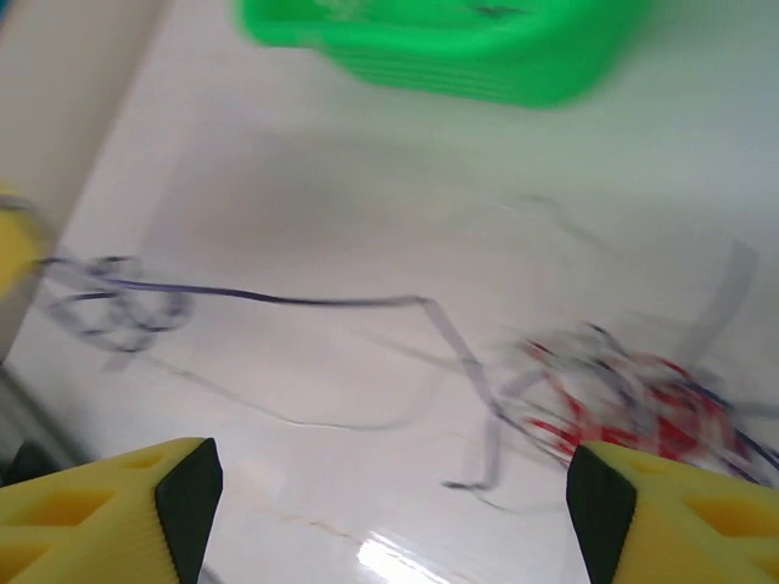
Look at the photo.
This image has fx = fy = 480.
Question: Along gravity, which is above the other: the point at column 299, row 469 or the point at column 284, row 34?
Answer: point at column 284, row 34

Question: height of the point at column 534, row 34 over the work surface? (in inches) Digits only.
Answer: 3.6

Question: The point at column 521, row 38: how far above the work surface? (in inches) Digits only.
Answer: 3.7

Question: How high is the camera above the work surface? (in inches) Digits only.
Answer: 9.3

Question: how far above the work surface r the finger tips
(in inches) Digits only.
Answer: 6.0

